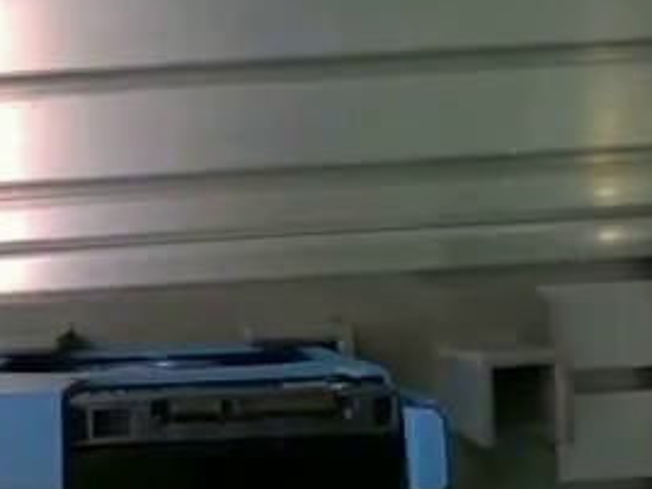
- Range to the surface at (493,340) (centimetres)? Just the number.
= 35.7
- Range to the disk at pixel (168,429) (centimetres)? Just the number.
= 19.0
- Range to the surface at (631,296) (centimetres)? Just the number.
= 37.0
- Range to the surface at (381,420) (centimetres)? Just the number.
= 19.7
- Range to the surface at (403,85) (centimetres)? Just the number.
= 35.8
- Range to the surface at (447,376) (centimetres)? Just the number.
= 34.2
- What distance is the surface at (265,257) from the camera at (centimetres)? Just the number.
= 34.9
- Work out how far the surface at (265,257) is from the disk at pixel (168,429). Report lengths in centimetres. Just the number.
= 16.3
